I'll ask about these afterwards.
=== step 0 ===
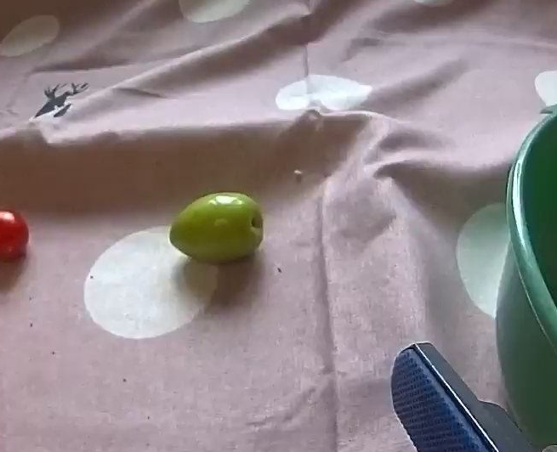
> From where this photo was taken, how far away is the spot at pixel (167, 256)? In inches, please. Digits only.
10.5
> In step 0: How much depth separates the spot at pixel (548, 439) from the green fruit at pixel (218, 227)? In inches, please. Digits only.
4.0
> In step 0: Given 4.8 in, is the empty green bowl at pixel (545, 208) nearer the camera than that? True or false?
False.
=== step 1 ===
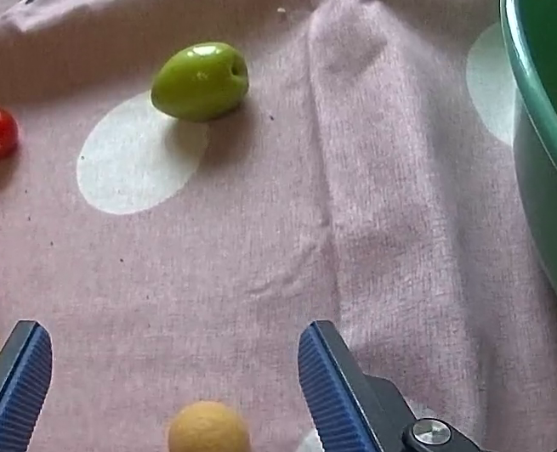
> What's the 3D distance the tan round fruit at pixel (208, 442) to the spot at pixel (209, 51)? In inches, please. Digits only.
6.2
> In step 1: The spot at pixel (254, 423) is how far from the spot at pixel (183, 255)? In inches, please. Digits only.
2.9
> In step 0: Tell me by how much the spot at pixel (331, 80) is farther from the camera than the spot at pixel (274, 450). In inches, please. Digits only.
7.3
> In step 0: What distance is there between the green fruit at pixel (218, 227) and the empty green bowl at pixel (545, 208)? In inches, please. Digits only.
6.3
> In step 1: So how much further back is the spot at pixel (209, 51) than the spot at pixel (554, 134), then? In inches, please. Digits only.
4.3
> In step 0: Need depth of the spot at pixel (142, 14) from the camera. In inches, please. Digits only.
16.8
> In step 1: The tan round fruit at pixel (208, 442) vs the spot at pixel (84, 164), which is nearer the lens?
tan round fruit at pixel (208, 442)
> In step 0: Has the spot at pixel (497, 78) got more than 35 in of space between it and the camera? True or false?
False.
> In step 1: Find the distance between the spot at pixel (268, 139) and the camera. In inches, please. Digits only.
8.8
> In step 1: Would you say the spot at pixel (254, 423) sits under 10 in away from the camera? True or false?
True.
